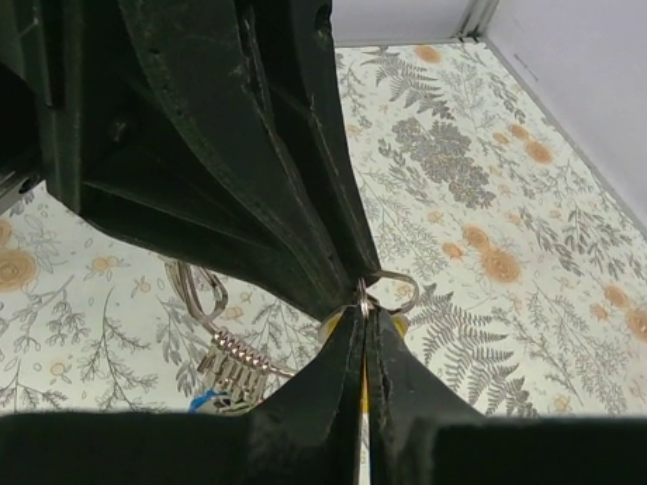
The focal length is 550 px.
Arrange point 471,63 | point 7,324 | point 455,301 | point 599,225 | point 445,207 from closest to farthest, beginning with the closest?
1. point 7,324
2. point 455,301
3. point 445,207
4. point 599,225
5. point 471,63

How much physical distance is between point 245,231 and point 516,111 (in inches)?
27.38

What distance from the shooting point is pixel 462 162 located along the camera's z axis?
65.4 cm

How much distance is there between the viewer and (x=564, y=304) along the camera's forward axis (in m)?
0.56

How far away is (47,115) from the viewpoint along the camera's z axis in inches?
4.50

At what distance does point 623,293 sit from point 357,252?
54.7 centimetres

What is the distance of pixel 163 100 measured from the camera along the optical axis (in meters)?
0.09

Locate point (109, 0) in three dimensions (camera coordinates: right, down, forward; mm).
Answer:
(-32, -36, 84)

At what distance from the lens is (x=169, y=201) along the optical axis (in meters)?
0.14

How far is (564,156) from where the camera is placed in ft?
2.34

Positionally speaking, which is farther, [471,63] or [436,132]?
[471,63]

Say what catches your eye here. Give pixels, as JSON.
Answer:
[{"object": "yellow-headed key", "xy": [363, 402]}, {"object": "keyring", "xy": [398, 283]}]

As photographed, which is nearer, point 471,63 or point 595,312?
point 595,312

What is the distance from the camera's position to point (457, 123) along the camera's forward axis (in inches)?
27.52

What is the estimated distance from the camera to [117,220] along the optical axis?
0.493 ft

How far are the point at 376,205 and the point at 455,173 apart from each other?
0.12 m

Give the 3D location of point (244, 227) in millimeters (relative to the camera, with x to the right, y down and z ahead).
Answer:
(-20, -4, 141)

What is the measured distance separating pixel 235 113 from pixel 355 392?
5.5cm
